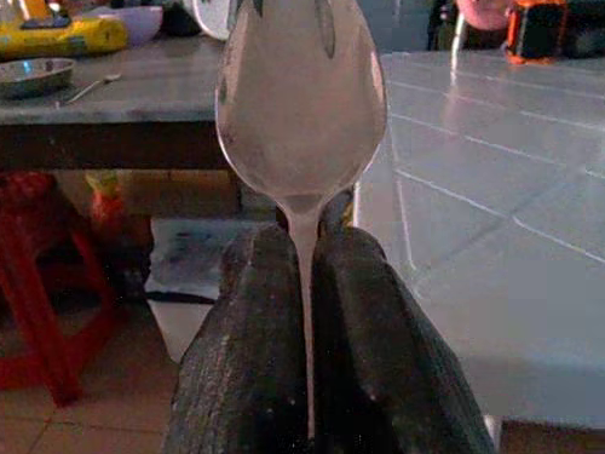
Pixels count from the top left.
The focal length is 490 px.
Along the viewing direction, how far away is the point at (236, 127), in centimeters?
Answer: 11.6
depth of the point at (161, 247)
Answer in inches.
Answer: 46.0
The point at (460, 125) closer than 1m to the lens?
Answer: yep
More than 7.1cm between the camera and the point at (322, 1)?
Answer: yep
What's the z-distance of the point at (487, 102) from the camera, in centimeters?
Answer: 56.4
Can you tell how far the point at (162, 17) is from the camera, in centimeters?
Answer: 108.9
